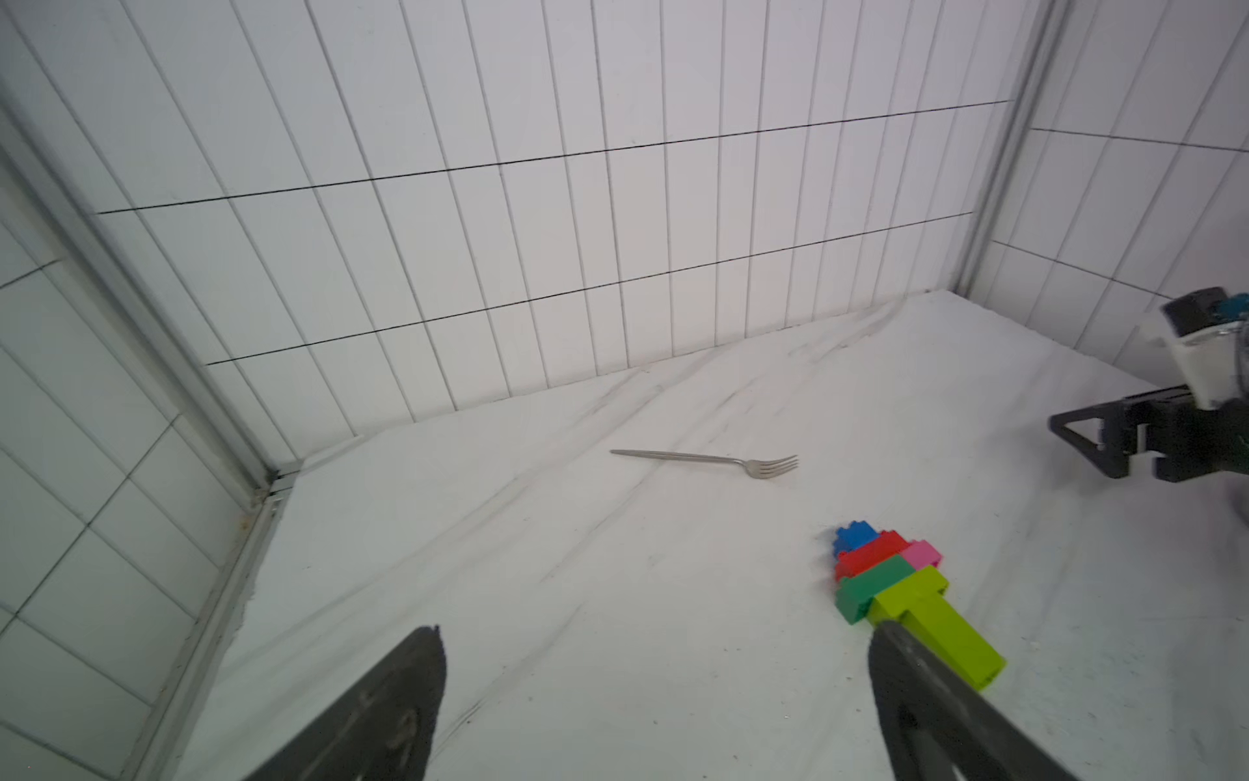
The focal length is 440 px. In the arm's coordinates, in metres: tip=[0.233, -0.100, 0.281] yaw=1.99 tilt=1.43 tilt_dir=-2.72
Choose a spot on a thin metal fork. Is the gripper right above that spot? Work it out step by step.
Thin metal fork: at (706, 459)
Where the gripper would land: below the image
Offset right in the image ≈ 0.057 m
Offset up in the image ≈ 0.319 m
Image right, in the arm's axes = (cos(yaw), sin(yaw)) = (cos(1.99), sin(1.99)) = (-0.407, 0.913)
Image up, in the arm's axes = (-sin(yaw), cos(yaw)) = (-0.913, -0.407)
Move = offset right × image right + offset up × image up = 0.057 × (-0.407, 0.913) + 0.319 × (-0.913, -0.407) = (-0.314, -0.078) m
New position = tip + move = (0.233, -0.100) + (-0.314, -0.078) = (-0.081, -0.178) m
Distance to move = √((-0.314)² + (-0.078)²) = 0.324 m
Lined up (within 0.02 m)? 0.324 ≥ 0.02, so no
